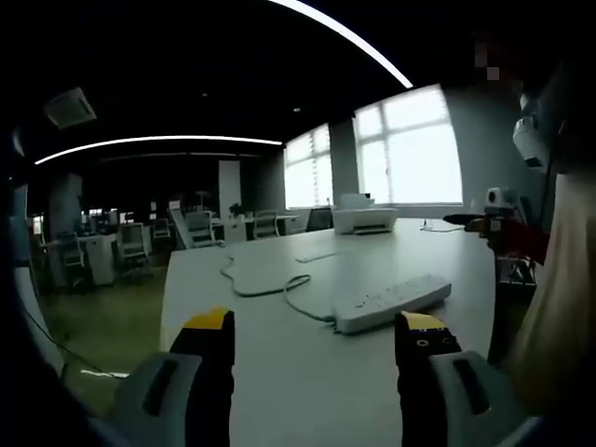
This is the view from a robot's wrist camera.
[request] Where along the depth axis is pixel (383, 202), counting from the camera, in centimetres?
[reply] 297 centimeters
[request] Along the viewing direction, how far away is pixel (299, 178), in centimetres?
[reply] 455 centimeters
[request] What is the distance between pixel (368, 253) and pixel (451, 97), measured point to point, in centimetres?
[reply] 268 centimeters
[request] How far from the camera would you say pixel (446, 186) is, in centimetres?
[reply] 214 centimeters
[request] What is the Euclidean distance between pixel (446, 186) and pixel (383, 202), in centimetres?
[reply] 108 centimeters
